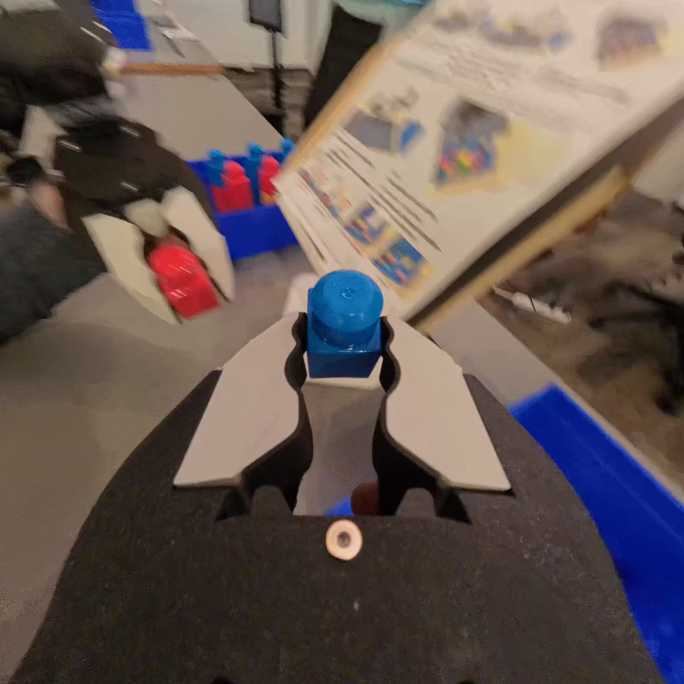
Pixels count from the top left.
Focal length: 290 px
what is the distance from camera to point [286, 187] minus the distance to point [175, 216]
a: 14.0 centimeters b: 20.0 centimeters c: 28.7 centimeters
Answer: a: 14.0 centimeters
what is the distance from camera to point [320, 213] minus the distance to point [476, 188]
a: 9.7 centimeters b: 15.3 centimeters
Answer: a: 9.7 centimeters
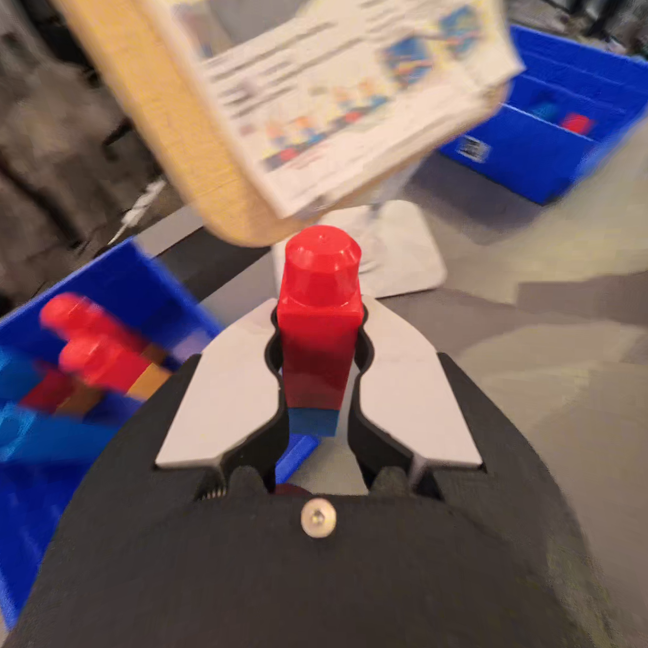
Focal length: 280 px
what is the distance from camera to point [346, 257] minus the distance to point [209, 454]
a: 3.0 centimeters b: 1.5 centimeters
Answer: a: 3.0 centimeters
